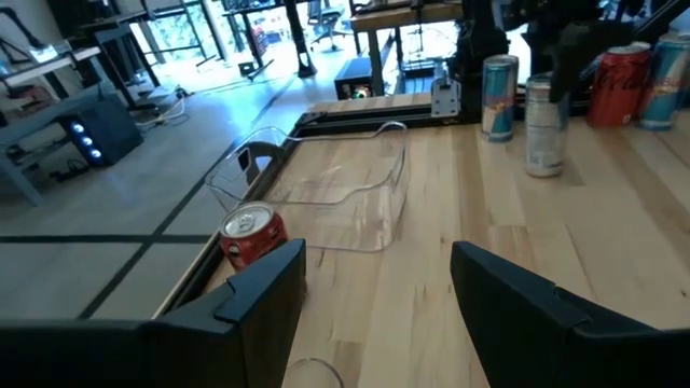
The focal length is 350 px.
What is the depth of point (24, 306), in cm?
174.5
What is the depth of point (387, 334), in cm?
35.4
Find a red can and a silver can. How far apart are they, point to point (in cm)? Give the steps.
Red can: pixel (623, 64), depth ≈ 51.3 cm
Silver can: pixel (547, 116), depth ≈ 45.3 cm
Difference across the image ≈ 17.6 cm
Depth difference = 51.3 - 45.3 = 6.0 cm
Straight-line distance = sqrt(difference across the image^2 + depth difference^2) = sqrt(17.6^2 + 6.0^2) = 18.6 cm
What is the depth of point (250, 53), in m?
4.739
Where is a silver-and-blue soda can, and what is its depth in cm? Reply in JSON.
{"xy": [662, 93], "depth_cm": 51.4}
